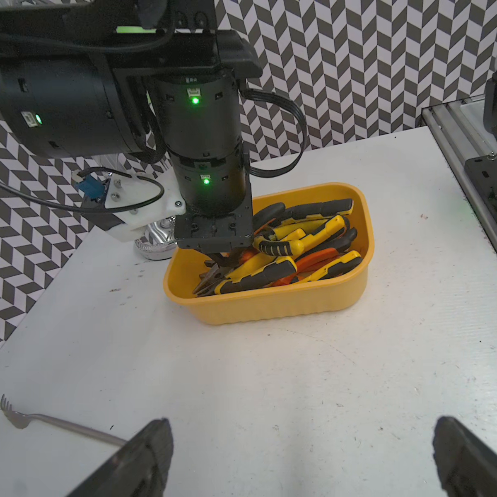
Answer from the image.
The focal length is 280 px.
1. Work out how far left or right the thin grey utensil at pixel 20,420 is from the claw.
A. 12.7 in left B. 12.7 in right
A. 12.7 in left
2. What forward advance puts the fingertips level with the thin grey utensil at pixel 20,420?
A. 6.2 in B. 3.6 in C. 10.6 in
A. 6.2 in
